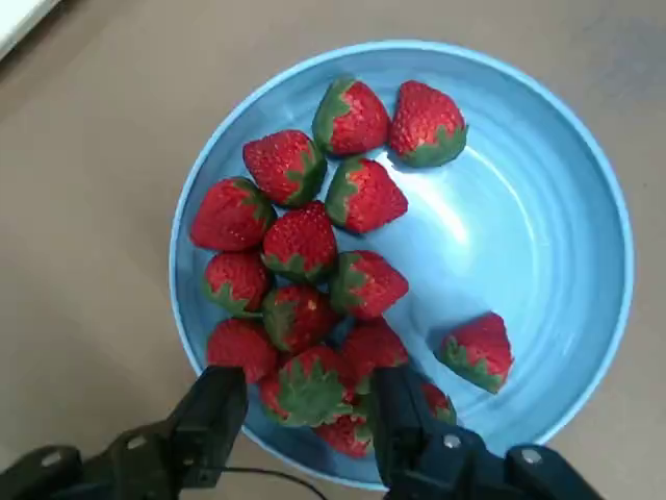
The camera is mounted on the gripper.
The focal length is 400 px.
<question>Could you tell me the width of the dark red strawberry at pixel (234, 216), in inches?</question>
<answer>Roughly 1.2 inches.</answer>
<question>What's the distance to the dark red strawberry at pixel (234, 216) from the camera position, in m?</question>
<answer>It's about 0.169 metres away.</answer>
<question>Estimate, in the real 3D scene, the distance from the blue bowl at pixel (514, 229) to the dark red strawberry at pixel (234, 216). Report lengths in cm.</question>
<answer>12.6 centimetres or so.</answer>
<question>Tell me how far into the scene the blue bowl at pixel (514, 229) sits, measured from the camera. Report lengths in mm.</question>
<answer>It's 186 millimetres away.</answer>
